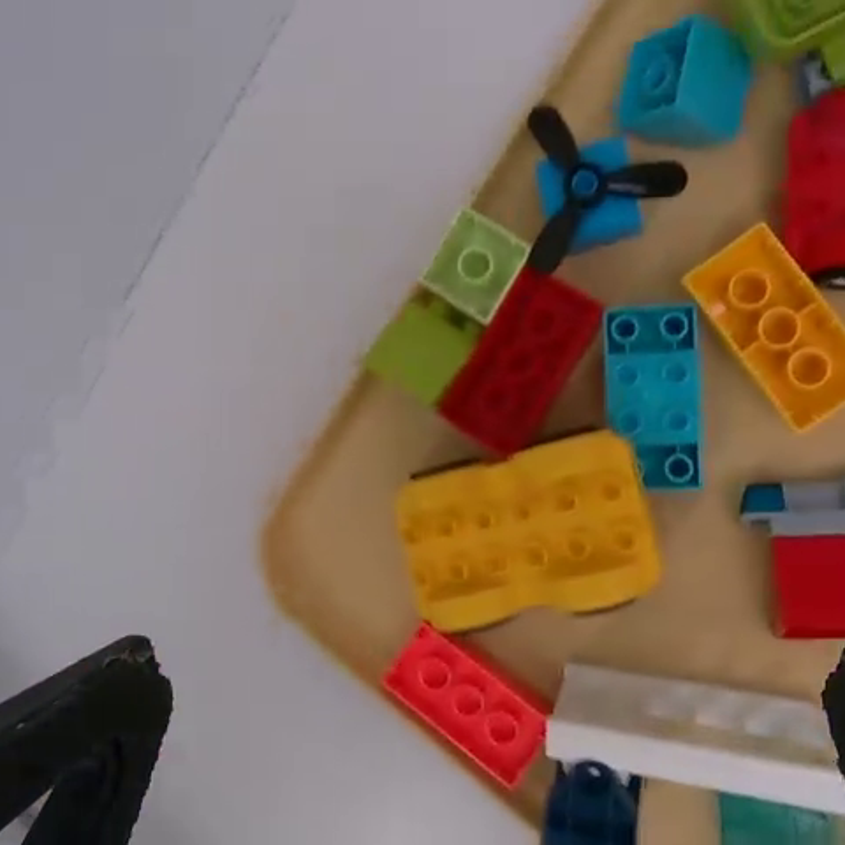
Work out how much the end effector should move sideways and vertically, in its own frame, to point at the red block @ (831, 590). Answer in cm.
Right 10.8 centimetres; down 6.8 centimetres.
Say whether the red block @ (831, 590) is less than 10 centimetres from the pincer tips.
Nope.
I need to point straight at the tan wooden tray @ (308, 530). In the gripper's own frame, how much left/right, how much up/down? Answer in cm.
Left 7.8 centimetres; down 9.6 centimetres.
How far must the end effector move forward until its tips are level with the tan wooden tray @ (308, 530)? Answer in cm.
About 17.5 centimetres.
